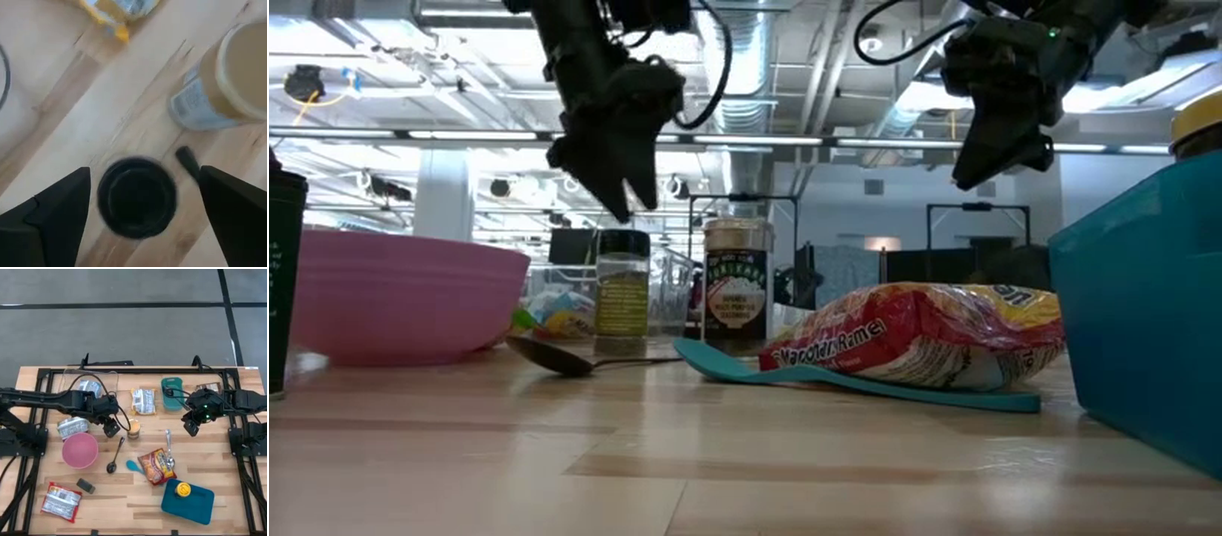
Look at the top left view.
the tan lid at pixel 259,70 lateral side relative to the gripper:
right
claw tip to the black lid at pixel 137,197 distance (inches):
0.9
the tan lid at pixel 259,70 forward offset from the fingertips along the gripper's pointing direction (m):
0.040
